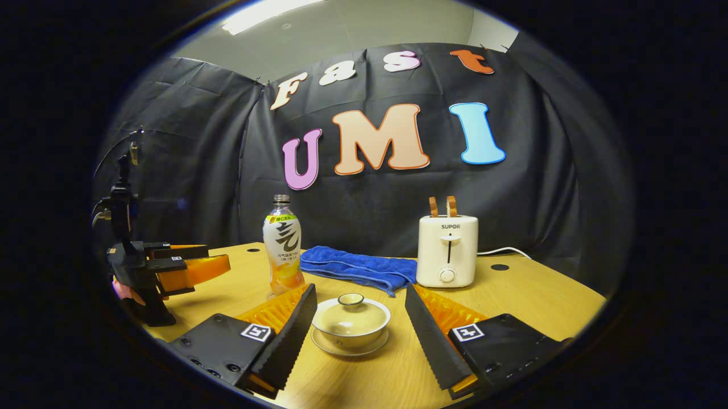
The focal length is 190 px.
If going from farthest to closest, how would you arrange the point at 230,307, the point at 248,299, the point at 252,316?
the point at 248,299, the point at 230,307, the point at 252,316

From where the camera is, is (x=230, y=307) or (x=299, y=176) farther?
(x=299, y=176)

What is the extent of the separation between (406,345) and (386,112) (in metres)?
0.937

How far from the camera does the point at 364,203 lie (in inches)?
31.57

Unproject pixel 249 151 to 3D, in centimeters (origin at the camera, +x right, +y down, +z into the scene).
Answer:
(-77.0, -43.8, 100.3)

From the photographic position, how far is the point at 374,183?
2.581 ft

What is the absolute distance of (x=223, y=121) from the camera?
0.864 meters

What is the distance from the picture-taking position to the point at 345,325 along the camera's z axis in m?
0.155

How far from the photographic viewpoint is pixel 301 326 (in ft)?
0.299

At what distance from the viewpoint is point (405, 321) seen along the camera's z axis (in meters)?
0.241

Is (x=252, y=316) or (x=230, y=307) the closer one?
(x=252, y=316)

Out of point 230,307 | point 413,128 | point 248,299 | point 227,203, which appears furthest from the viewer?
point 227,203

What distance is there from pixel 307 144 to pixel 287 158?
15.9cm

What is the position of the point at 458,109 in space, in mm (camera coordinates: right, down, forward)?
(430, -514, 642)

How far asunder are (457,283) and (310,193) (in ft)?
2.608

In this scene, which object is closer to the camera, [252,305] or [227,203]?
[252,305]

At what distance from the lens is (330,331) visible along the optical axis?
14.6cm

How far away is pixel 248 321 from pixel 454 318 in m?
0.123

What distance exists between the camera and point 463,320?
0.255 feet

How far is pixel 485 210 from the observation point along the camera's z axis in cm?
59.6

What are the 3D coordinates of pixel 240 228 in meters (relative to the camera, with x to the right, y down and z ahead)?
(-0.801, 0.148, 0.988)

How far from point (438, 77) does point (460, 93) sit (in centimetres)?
17.0

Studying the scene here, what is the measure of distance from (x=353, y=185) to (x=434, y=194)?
360mm
